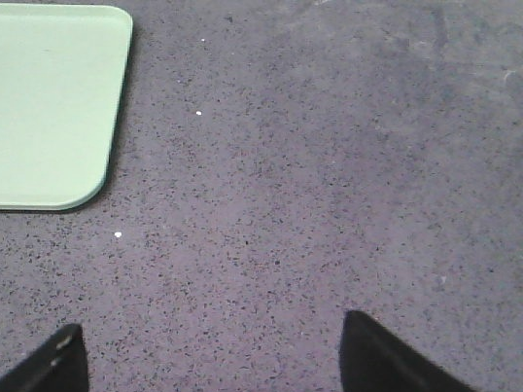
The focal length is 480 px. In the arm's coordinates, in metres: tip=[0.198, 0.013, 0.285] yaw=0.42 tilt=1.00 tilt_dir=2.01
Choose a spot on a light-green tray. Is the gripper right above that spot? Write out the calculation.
Light-green tray: at (12, 85)
Where the gripper would land: below the image
Error right in the image ≈ -0.191 m
Error up in the image ≈ 0.327 m
Image right, in the arm's axes = (cos(yaw), sin(yaw)) = (cos(0.42), sin(0.42)) = (0.913, 0.408)
Image up, in the arm's axes = (-sin(yaw), cos(yaw)) = (-0.408, 0.913)
Move = error right · image right + error up · image up = -0.191 · (0.913, 0.408) + 0.327 · (-0.408, 0.913) = (-0.308, 0.221) m
Target = tip + move = (0.198, 0.013) + (-0.308, 0.221) = (-0.110, 0.234) m
Length of the move = √((-0.308)² + 0.221²) = 0.379 m
Lined up (within 0.02 m)? 0.379 ≥ 0.02, so no
